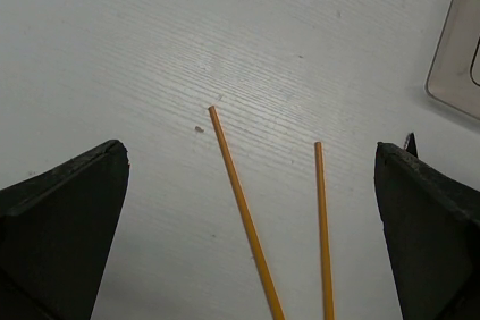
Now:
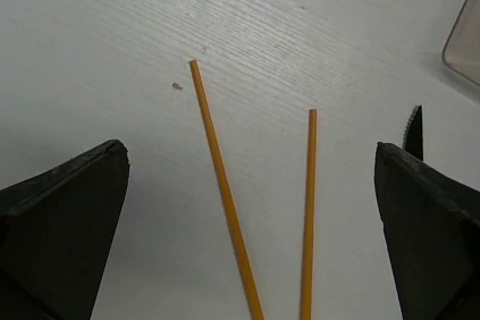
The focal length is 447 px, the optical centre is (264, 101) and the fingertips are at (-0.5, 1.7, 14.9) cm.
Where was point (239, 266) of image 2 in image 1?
[265, 290]
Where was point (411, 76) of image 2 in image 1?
[401, 108]
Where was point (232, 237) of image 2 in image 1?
[256, 263]
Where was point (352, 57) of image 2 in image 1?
[347, 95]
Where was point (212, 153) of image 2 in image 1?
[233, 185]
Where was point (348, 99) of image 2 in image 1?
[348, 131]
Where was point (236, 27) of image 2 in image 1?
[246, 77]
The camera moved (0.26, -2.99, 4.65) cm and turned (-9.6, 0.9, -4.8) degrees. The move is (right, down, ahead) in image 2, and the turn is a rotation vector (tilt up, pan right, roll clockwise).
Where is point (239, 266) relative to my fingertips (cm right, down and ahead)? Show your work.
Match in image 1: (265, 290)
Lens distortion: small
Corrected for the turn = (265, 290) rotated by (9.6, -0.9, 4.8) degrees = (246, 206)
Disparity in y = 206 - 266 = -60 px
Pixels from centre = 206 - 101 = 105 px
Depth = (focal length * move down - pixels from centre * move ahead) / disparity = (447 * (-2.99) - 105 * 4.65) / (-60) = (-1336.53 - 488.25) / (-60) = -1824.78 / (-60) = 30.4 cm
Right of the camera = (x - centre x) * depth / focal length = (239 - 264) * 30.4 / 447 = -1.7 cm
Down from the camera = (y - centre y) * depth / focal length = (266 - 101) * 30.4 / 447 = 11.2 cm
From the fingertips = (right, down, depth) - fingertips = (-1.7, 11.2, 30.4) - (-0.5, 1.7, 14.9) = (-1.2, 9.5, 15.5) cm
Between the fingers? no
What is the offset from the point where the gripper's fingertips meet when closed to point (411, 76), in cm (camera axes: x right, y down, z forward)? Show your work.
Match in image 1: (401, 108)
Lens distortion: small
Corrected for the turn = (401, 108) rotated by (9.6, -0.9, 4.8) degrees = (397, 44)
Disparity in y = 44 - 76 = -32 px
Pixels from centre = 44 - 101 = -57 px
Depth = (focal length * move down - pixels from centre * move ahead) / disparity = (447 * (-2.99) - (-57) * 4.65) / (-32) = (-1336.53 - (-265.05)) / (-32) = -1071.48 / (-32) = 33.5 cm
Right of the camera = (x - centre x) * depth / focal length = (411 - 264) * 33.5 / 447 = 11.0 cm
Down from the camera = (y - centre y) * depth / focal length = (76 - 101) * 33.5 / 447 = -1.9 cm
From the fingertips = (right, down, depth) - fingertips = (11.0, -1.9, 33.5) - (-0.5, 1.7, 14.9) = (11.5, -3.6, 18.6) cm
Between the fingers? no
